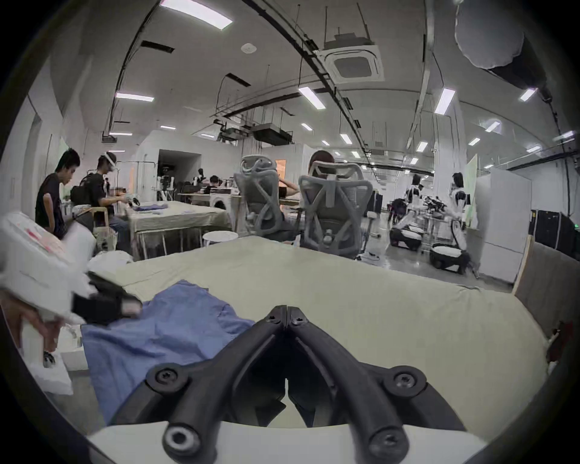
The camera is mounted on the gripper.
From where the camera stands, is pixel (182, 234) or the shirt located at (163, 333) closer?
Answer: shirt located at (163, 333)
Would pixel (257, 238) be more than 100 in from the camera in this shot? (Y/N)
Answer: N
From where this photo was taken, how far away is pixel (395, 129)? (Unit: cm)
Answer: 551.7
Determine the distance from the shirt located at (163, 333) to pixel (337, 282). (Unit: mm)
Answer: 648
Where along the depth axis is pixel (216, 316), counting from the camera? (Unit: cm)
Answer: 42.3
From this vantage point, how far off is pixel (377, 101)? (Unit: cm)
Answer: 458.2
